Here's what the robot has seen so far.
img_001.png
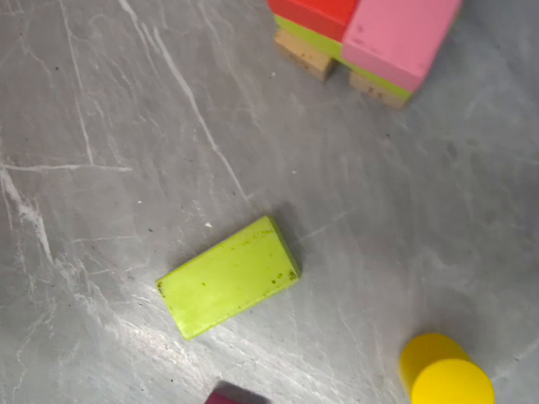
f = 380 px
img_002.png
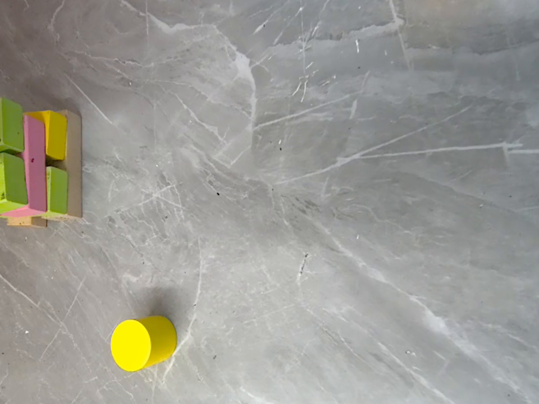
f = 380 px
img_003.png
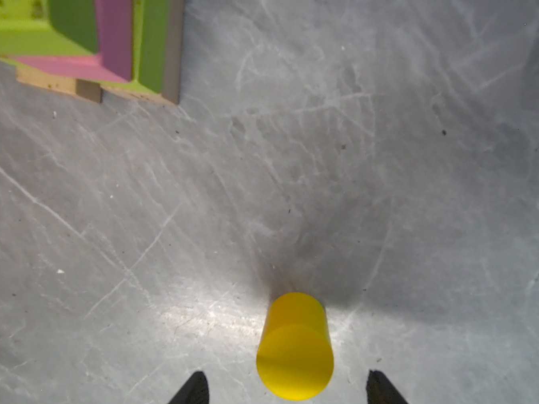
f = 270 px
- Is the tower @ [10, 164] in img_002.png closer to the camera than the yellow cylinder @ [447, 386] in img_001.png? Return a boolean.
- false
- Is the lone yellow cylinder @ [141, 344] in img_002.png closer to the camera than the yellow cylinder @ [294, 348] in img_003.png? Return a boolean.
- false
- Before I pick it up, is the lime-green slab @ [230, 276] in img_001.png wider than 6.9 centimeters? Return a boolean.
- false
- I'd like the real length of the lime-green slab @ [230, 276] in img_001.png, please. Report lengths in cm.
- 6.1 centimeters
